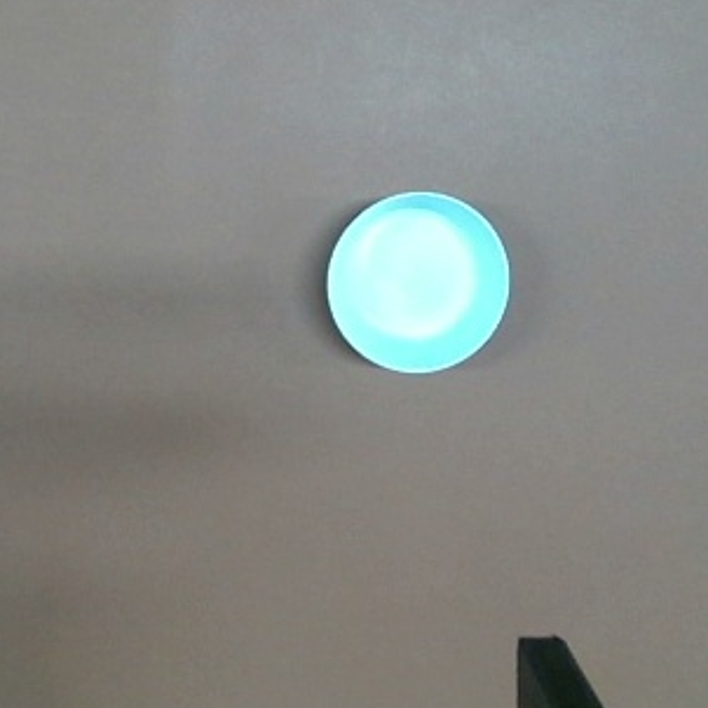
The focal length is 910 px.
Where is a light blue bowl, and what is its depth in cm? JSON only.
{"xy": [416, 275], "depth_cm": 64.0}
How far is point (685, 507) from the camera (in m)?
0.678
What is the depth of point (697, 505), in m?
0.677
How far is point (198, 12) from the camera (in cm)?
60.7
